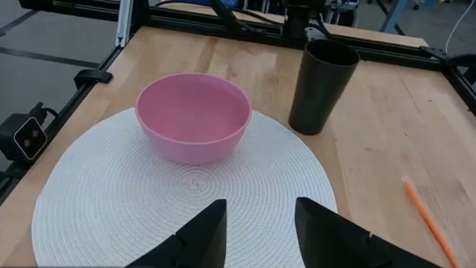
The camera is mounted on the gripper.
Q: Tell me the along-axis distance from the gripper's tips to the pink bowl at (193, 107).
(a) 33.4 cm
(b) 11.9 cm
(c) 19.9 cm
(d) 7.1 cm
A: a
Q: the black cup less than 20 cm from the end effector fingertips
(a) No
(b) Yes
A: a
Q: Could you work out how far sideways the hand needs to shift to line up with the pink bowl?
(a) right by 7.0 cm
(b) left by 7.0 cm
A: b
